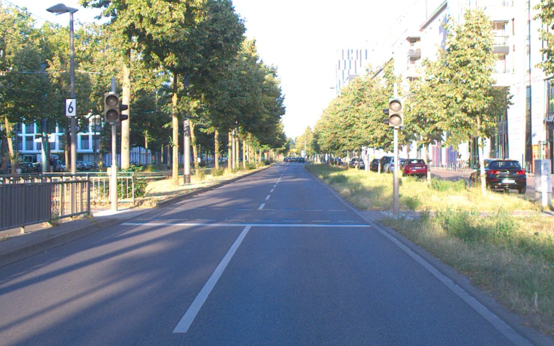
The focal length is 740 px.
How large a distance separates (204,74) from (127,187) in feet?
41.0

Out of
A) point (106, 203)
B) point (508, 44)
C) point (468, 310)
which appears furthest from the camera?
point (508, 44)

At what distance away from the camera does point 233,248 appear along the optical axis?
12540mm

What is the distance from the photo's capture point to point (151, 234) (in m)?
15.0

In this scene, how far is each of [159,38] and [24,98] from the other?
24.6 m

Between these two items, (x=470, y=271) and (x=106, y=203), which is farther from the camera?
(x=106, y=203)

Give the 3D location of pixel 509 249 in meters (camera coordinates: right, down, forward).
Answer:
(3.61, 1.14, 11.36)

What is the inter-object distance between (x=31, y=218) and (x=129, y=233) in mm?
2190

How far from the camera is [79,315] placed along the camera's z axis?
23.9ft

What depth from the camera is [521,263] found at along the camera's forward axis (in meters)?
9.49

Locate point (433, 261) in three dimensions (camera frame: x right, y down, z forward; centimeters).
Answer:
(227, 122, 1062)

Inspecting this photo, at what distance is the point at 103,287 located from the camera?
8939 millimetres

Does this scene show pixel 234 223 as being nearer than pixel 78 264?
No

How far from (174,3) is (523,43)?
45.4 m

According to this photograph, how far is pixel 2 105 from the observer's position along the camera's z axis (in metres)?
44.5

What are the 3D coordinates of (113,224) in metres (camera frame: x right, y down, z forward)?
(-3.63, 1.10, 16.56)

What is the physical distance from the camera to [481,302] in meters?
7.77

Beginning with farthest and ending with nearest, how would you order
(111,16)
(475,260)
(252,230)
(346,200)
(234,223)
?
(346,200)
(111,16)
(234,223)
(252,230)
(475,260)

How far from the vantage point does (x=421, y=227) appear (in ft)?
51.0

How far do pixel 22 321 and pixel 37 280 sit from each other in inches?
101

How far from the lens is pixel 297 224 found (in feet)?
56.6

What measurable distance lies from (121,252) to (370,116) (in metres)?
43.2
